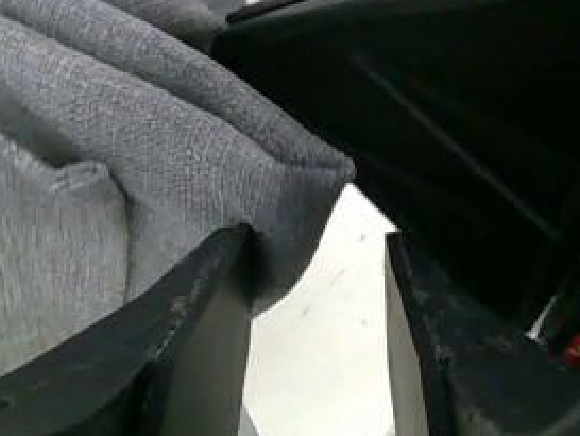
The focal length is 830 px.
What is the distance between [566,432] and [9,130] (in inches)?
5.26

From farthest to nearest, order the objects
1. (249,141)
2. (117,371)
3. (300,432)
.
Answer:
(300,432) > (249,141) > (117,371)

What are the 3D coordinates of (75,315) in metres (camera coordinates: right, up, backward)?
(-0.043, -0.019, -0.173)

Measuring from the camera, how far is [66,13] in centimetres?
14.4

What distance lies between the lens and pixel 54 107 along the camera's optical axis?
147 mm

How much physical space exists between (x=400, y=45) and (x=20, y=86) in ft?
0.22

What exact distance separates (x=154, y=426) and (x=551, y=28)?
0.236 ft

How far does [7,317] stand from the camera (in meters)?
0.17

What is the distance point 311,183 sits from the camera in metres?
0.14

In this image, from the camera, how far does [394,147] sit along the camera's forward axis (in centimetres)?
14.5

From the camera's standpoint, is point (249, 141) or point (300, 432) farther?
point (300, 432)

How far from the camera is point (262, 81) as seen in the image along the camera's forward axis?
0.16m

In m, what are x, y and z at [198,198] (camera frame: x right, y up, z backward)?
(-0.016, 0.004, -0.146)

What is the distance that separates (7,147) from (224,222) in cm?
4.1

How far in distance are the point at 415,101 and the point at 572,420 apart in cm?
10.1

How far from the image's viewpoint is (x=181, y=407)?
0.09 meters

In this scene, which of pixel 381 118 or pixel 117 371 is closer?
pixel 117 371

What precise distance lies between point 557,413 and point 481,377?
0.040 feet

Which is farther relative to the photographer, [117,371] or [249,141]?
[249,141]

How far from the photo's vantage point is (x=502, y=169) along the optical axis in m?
0.13

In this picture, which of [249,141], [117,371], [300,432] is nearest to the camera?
[117,371]

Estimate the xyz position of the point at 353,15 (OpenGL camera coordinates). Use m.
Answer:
(0.011, 0.033, -0.134)

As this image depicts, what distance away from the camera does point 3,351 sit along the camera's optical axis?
17.7 cm
